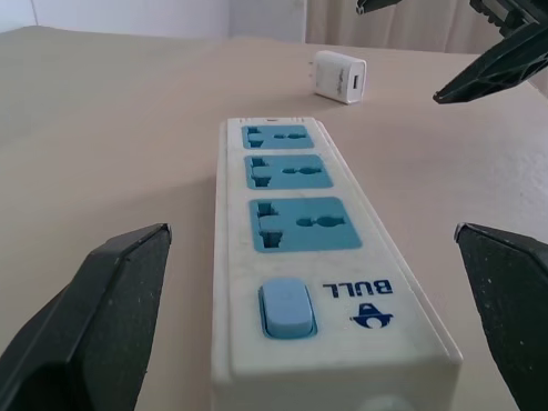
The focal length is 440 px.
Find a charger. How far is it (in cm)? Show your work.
Location: (338, 78)
Edges: (315, 72), (364, 83)
Apparent size = √((364 - 315)² + (83 - 72)²) = 50 px
True size ≈ 4.6 cm
Depth = focal length · true size / apparent size = 440 · 4.6 / 50 = 40.5 cm
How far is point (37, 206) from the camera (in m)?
0.219
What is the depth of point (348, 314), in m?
0.105
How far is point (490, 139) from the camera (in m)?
0.316
